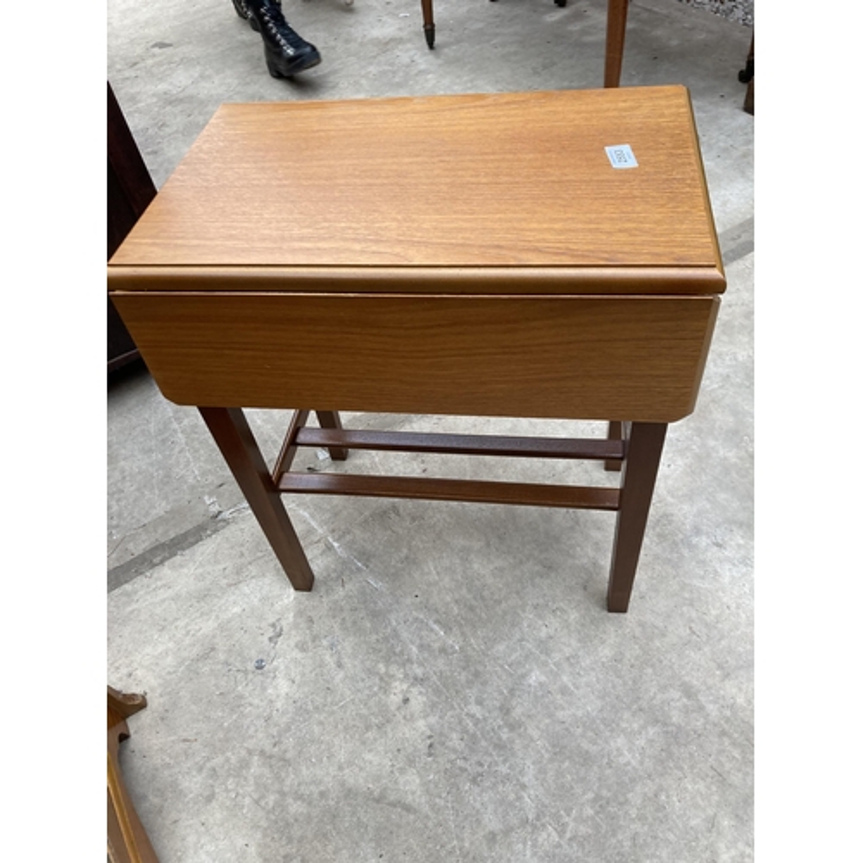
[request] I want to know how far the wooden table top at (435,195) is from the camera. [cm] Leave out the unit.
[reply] 98.7
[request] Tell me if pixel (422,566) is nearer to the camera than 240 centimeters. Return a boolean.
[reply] true
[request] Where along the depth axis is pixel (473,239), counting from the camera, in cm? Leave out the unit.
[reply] 92.7
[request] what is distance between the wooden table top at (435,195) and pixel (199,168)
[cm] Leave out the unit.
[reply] 26.4
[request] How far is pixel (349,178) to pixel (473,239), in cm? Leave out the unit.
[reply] 17.6
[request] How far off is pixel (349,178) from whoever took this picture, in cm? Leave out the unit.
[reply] 102.6
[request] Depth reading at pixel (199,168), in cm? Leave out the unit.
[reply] 106.4
